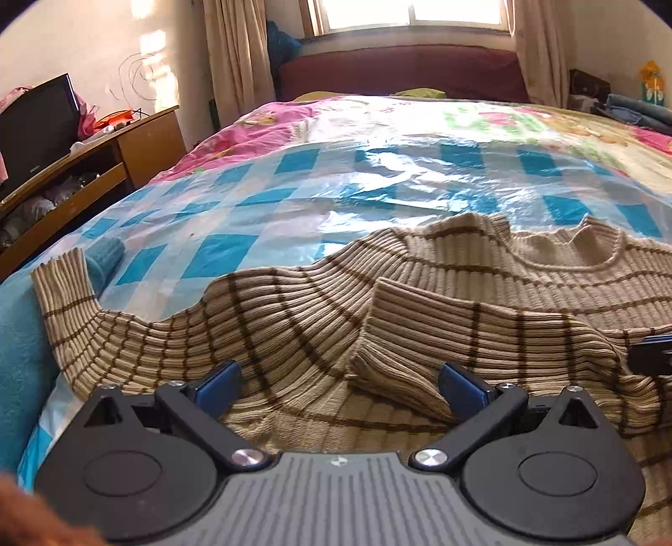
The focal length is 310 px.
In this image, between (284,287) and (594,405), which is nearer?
(594,405)

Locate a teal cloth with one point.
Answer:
(21, 349)

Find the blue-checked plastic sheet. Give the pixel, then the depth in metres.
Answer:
(261, 198), 0.334 metres

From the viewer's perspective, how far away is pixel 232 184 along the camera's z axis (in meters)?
0.41

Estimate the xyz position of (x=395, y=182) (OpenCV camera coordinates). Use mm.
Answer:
(60, -118, 319)

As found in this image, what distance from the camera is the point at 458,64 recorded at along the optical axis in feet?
4.75

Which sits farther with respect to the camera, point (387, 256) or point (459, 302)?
point (387, 256)

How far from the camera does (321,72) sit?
5.658ft

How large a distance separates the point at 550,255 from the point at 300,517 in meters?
0.25

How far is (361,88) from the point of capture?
1.71 m

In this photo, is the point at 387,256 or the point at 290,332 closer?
the point at 290,332

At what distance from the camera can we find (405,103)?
76.3 cm

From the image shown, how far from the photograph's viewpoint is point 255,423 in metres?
0.13

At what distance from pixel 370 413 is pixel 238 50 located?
7.628 feet

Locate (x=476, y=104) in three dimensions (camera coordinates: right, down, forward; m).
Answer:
(0.418, -0.573, 0.766)

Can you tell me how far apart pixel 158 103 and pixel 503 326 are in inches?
85.55

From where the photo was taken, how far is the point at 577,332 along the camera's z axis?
135 mm

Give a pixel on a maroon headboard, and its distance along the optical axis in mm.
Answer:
(403, 72), 1580 mm

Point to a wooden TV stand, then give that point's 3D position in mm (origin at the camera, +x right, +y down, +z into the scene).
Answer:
[84,177], at (-940, -426, 812)

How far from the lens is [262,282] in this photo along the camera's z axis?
17.6 centimetres

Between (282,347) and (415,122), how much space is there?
59.9 centimetres

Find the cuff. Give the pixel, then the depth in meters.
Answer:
(391, 349), 0.155 meters
